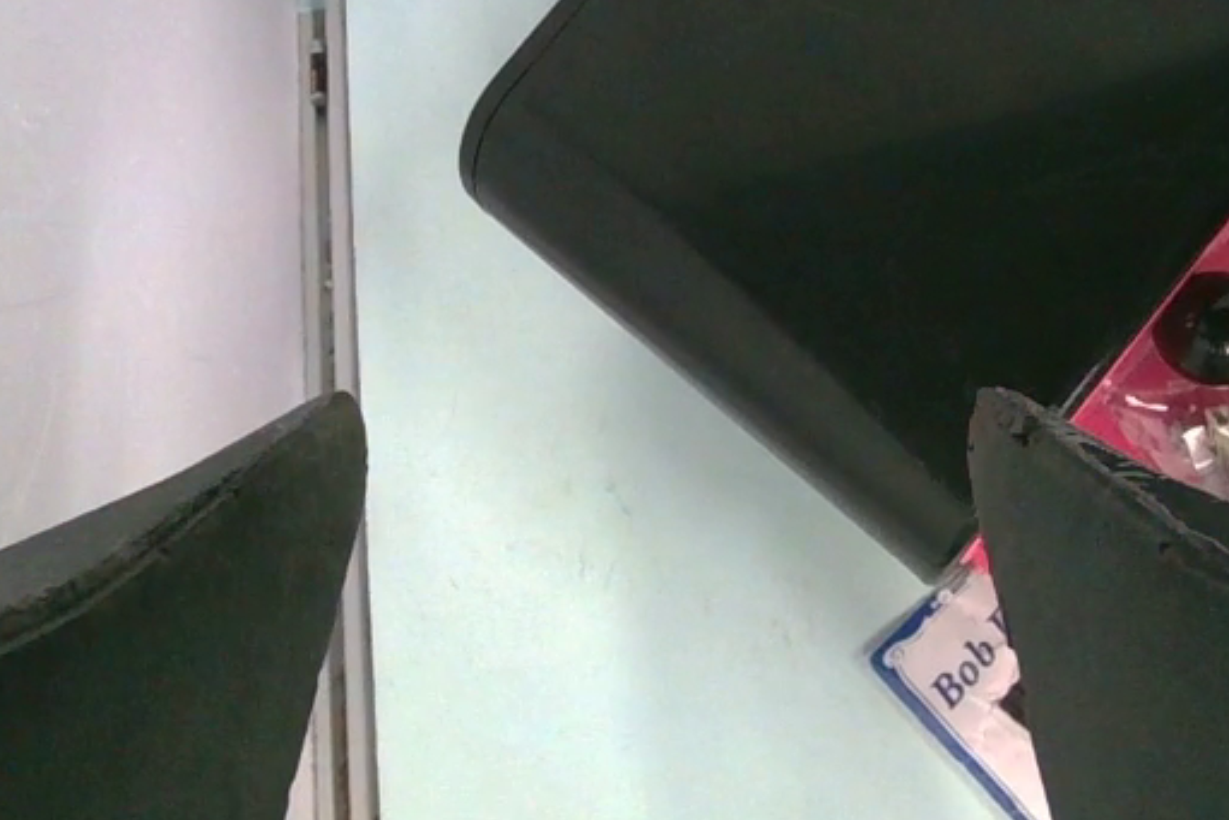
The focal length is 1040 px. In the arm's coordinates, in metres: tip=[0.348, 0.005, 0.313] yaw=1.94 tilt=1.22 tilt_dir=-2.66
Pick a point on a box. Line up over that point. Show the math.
Box: pixel (903, 119)
Where the gripper would land: (888, 552)
Error right in the picture ≈ 0.030 m
Error up in the picture ≈ 0.099 m
Picture right, in the arm's axes = (cos(yaw), sin(yaw)) = (cos(1.94), sin(1.94)) = (-0.361, 0.933)
Picture up, in the arm's axes = (-sin(yaw), cos(yaw)) = (-0.933, -0.361)
Move = error right * picture right + error up * picture up = 0.030 * (-0.361, 0.933) + 0.099 * (-0.933, -0.361) = (-0.103, -0.008) m
Target = tip + move = (0.348, 0.005) + (-0.103, -0.008) = (0.245, -0.003) m
Length of the move = sqrt((-0.103)^2 + (-0.008)^2) = 0.103 m
Lined up before the move (within 0.02 m)? 0.103 >= 0.02, so no
